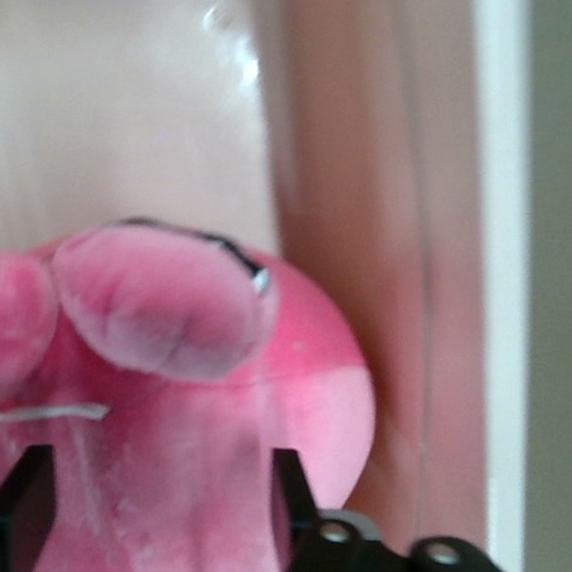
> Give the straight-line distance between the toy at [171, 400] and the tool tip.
Around 0.9 in
